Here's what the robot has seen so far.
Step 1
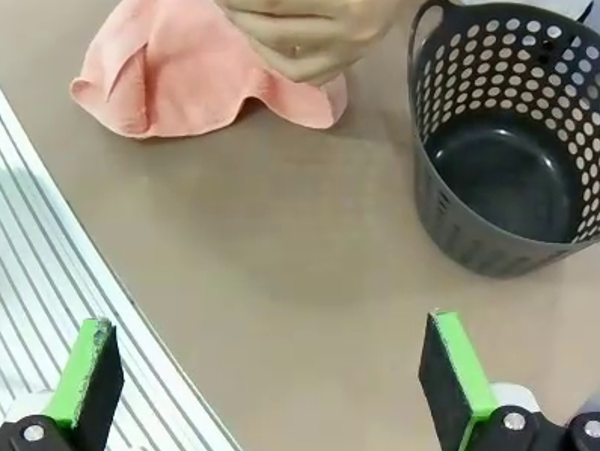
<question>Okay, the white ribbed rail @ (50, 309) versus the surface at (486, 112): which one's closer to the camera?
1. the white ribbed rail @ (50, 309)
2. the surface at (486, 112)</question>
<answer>2. the surface at (486, 112)</answer>
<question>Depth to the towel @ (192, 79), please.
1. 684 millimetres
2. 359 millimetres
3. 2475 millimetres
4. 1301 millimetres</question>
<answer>1. 684 millimetres</answer>
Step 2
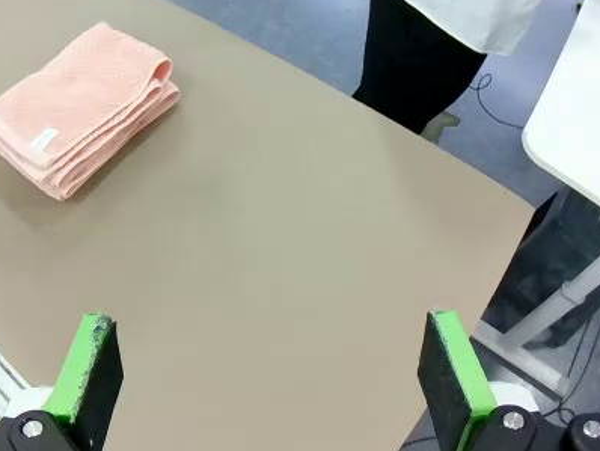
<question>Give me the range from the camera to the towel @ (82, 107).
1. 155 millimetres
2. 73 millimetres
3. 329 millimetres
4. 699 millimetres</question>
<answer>4. 699 millimetres</answer>
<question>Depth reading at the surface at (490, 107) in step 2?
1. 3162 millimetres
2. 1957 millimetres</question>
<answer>2. 1957 millimetres</answer>
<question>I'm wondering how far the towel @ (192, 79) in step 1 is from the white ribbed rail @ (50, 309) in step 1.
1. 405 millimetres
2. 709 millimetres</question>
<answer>1. 405 millimetres</answer>
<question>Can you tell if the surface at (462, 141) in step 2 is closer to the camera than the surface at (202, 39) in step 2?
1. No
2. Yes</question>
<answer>1. No</answer>
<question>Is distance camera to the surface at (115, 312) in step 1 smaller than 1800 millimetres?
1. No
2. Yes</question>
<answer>2. Yes</answer>
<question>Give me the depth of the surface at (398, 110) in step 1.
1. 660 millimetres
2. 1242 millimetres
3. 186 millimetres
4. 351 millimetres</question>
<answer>1. 660 millimetres</answer>
